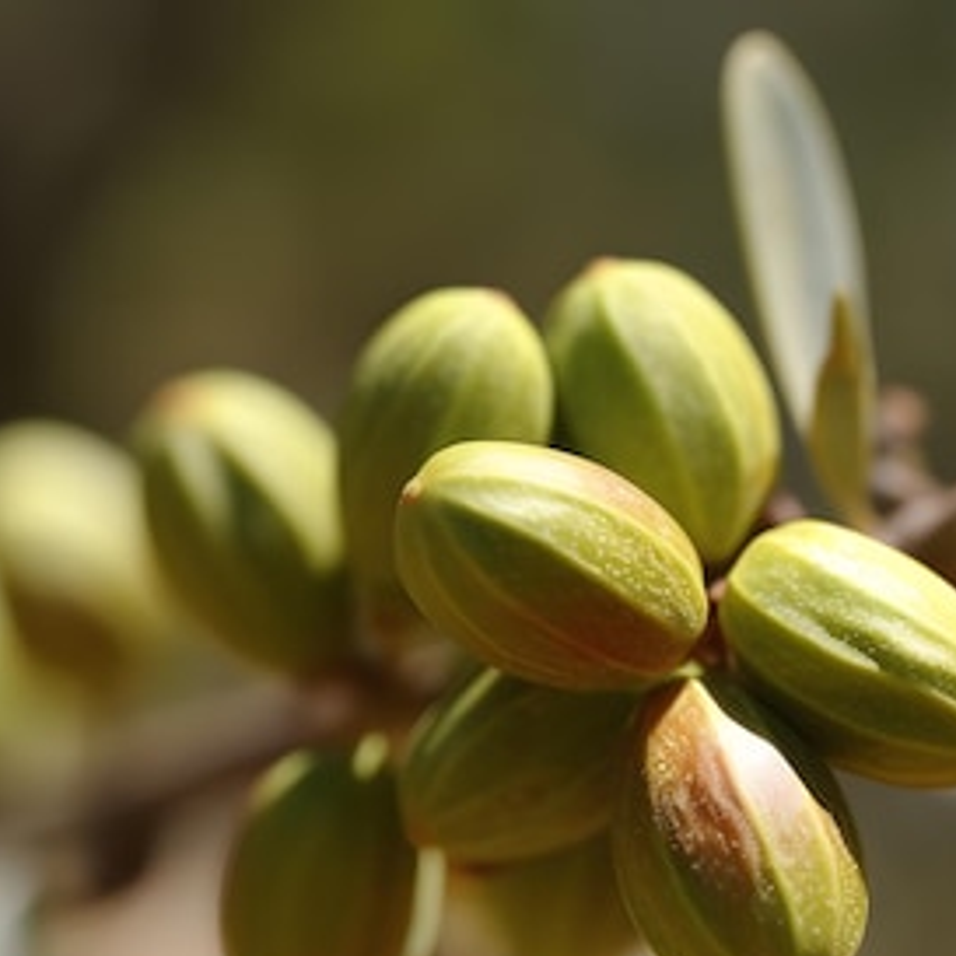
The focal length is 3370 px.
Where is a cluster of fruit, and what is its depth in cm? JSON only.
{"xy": [565, 653], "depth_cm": 17.9}
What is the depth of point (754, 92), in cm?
21.9
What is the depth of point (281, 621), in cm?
21.7
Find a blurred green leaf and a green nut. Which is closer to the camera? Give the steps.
Blurred green leaf: pixel (796, 229), depth ~ 21.8 cm
Green nut: pixel (432, 411), depth ~ 19.3 cm
Depths: 19.3 < 21.8
Closer: green nut
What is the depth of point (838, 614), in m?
0.179
